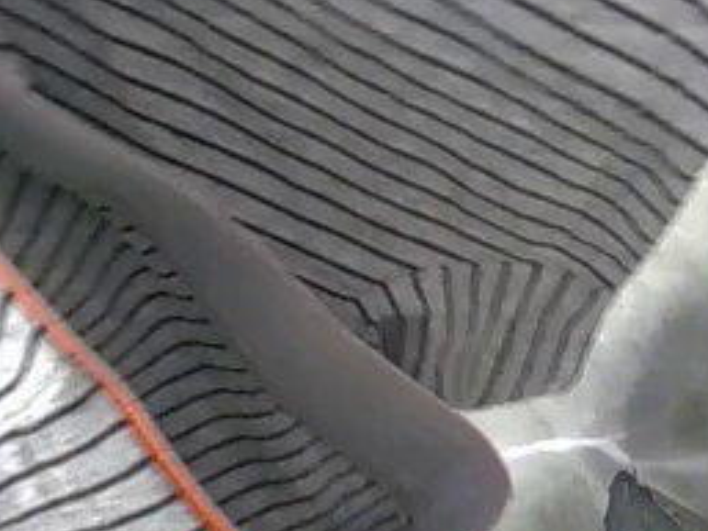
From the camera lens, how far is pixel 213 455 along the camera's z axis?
150 mm

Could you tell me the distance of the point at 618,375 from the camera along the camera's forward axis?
27.5 cm

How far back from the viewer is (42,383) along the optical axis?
5.52 inches

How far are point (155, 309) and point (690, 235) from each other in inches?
6.60

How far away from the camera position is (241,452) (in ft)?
0.50

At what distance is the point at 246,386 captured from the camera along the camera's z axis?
154mm

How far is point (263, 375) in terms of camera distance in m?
0.15

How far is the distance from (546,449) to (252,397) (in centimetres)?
15.3

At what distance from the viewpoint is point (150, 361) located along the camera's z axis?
5.66 inches

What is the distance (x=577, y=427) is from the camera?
0.923 feet

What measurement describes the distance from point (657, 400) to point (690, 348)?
0.01 metres

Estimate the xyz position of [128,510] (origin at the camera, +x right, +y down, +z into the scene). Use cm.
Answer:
(-3.1, 3.4, 14.7)

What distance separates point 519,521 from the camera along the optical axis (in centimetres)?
28.7

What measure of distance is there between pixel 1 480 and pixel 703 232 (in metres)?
0.18

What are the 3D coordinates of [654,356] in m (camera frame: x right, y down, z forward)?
(0.073, 0.023, 0.266)

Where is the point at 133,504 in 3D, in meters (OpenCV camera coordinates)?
(-0.030, 0.033, 0.146)
